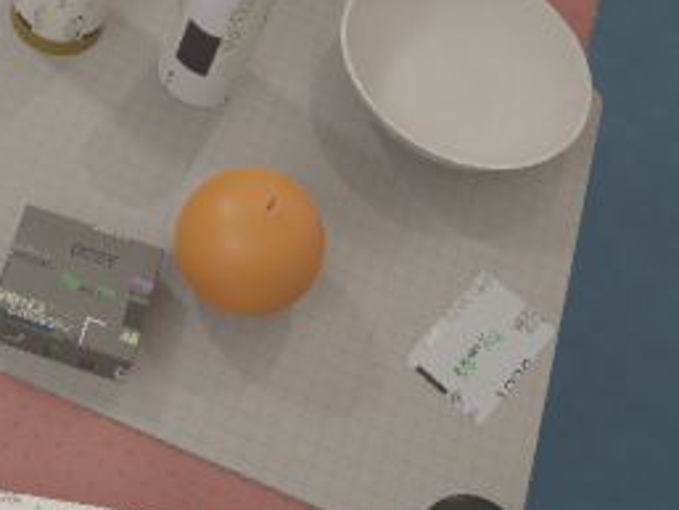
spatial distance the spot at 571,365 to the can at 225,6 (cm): 106.0
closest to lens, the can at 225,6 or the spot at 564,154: can at 225,6
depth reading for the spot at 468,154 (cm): 90.3
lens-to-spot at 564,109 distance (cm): 91.8
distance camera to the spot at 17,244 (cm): 74.8
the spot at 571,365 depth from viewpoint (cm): 174.9
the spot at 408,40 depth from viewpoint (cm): 93.8
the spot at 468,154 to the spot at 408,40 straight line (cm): 9.2
